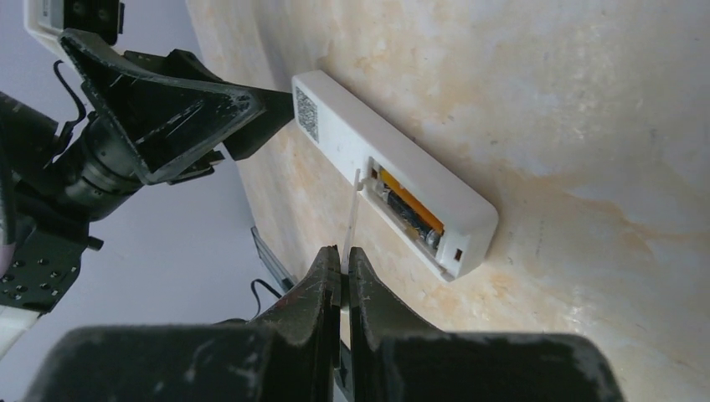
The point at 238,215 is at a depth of 75 centimetres.
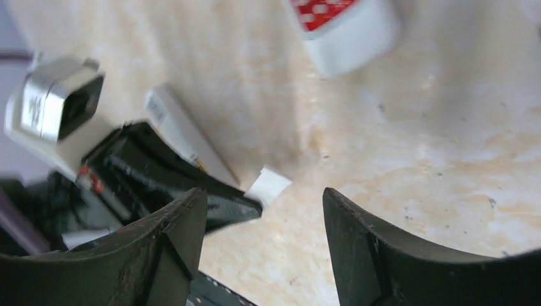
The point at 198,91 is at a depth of 28 centimetres.
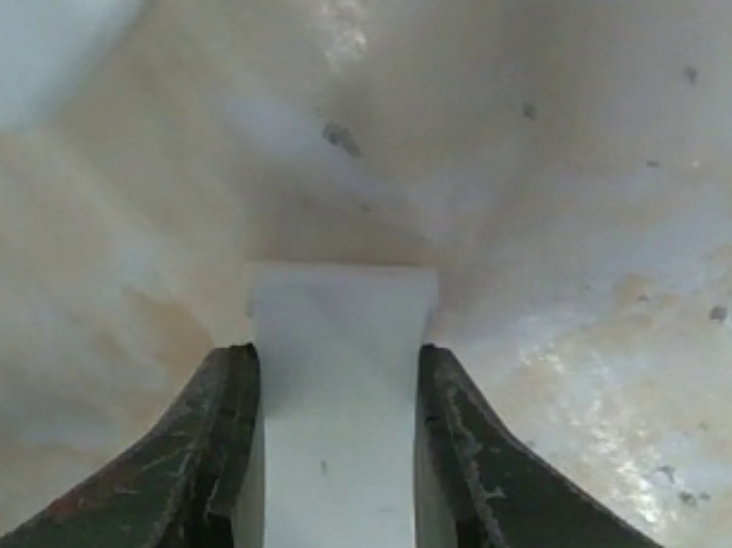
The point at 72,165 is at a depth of 15 centimetres.
